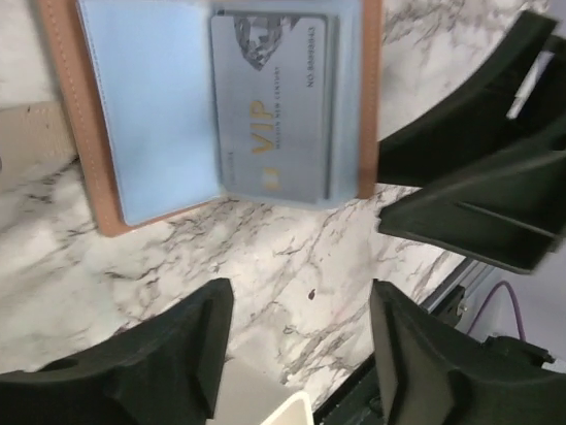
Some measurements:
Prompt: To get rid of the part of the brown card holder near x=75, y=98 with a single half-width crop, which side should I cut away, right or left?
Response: left

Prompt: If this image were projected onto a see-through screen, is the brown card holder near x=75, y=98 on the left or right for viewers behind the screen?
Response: right

